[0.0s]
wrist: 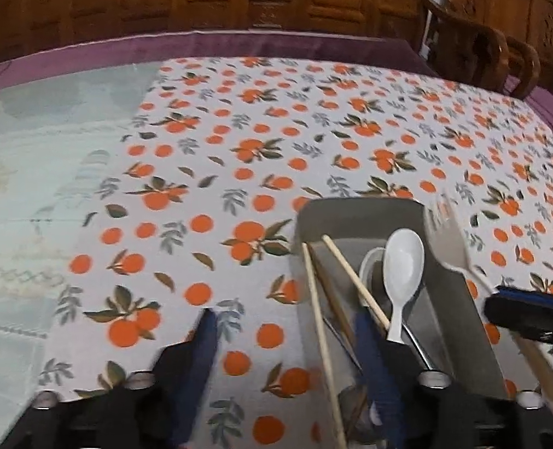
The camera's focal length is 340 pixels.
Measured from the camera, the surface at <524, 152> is 469 mm away.
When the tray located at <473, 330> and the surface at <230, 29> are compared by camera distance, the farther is the surface at <230, 29>.
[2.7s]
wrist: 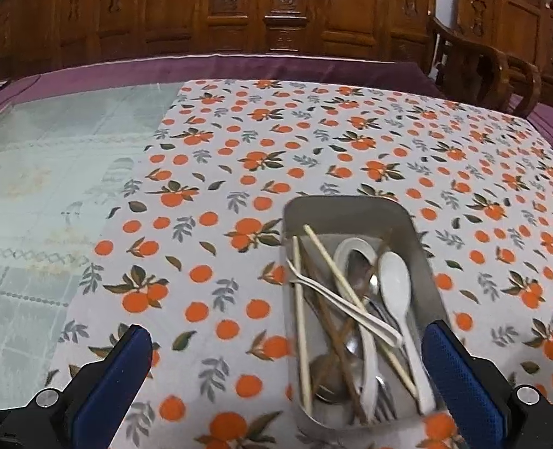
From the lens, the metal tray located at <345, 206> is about 327 mm away.
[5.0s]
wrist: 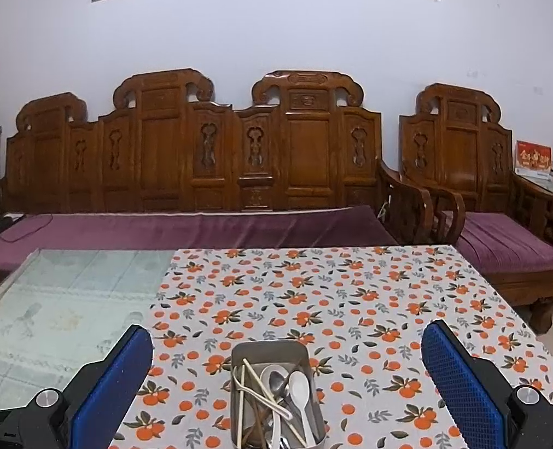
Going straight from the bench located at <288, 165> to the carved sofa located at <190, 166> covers 462 mm.
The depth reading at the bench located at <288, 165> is 1548 mm.
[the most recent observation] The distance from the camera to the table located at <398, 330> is 621 mm.
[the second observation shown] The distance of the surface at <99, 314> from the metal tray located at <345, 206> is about 260 mm.
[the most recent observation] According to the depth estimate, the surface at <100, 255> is 914 mm from the camera.
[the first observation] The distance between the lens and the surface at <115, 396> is 70 mm.
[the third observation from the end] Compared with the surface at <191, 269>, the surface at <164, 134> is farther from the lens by 127 mm.
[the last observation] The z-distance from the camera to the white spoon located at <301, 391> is 474 mm.
